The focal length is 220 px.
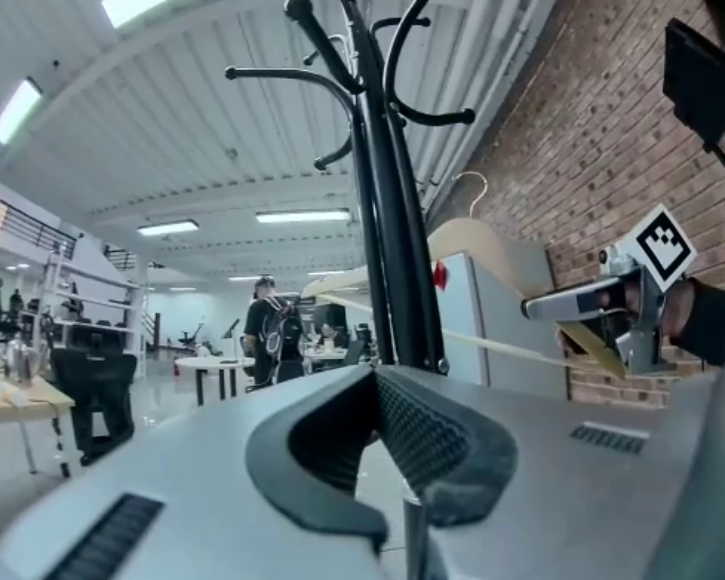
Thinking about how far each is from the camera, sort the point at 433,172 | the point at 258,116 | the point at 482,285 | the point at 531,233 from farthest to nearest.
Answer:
the point at 433,172 > the point at 258,116 > the point at 531,233 > the point at 482,285

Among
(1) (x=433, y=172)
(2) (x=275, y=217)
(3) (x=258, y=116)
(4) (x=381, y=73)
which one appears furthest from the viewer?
(2) (x=275, y=217)

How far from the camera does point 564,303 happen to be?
17.5 centimetres

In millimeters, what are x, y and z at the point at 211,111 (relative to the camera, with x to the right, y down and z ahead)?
(-1350, -1493, 1379)

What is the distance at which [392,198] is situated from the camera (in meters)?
0.186

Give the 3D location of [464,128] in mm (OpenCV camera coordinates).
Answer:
(773, -1209, 1330)

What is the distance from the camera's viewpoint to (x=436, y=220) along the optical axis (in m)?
2.802

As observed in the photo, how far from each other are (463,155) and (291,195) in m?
1.946

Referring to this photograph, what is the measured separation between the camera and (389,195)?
18.7 centimetres

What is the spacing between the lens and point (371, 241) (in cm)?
20.2

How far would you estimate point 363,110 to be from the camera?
0.638ft

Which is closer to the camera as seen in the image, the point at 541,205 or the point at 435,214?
the point at 541,205

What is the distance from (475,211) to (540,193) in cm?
79.8

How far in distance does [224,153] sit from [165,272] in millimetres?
3344

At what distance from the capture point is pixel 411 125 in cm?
174.8

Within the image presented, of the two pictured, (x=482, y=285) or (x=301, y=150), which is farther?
(x=301, y=150)

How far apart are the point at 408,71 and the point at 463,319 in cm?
179.8

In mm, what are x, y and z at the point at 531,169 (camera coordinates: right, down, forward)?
(1025, -703, 1026)

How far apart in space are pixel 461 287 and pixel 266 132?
84.42 inches

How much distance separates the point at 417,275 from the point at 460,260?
0.916 m

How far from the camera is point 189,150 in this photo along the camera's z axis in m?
1.753

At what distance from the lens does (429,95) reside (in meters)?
1.411

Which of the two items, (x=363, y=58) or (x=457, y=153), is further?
(x=457, y=153)
